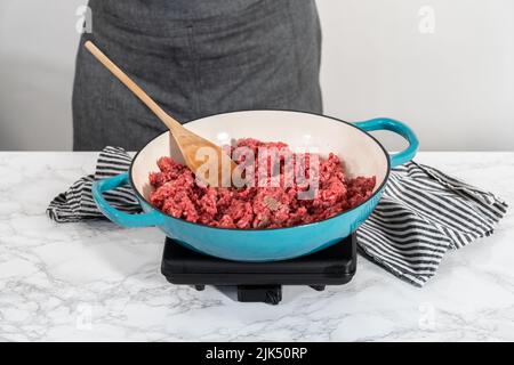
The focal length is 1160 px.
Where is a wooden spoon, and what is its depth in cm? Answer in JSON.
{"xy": [176, 129], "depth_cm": 143.8}
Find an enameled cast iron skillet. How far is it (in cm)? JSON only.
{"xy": [266, 129], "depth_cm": 150.1}
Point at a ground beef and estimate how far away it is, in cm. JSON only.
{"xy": [257, 200], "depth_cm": 136.7}
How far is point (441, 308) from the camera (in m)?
1.366
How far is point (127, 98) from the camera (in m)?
1.958
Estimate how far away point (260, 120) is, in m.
1.501
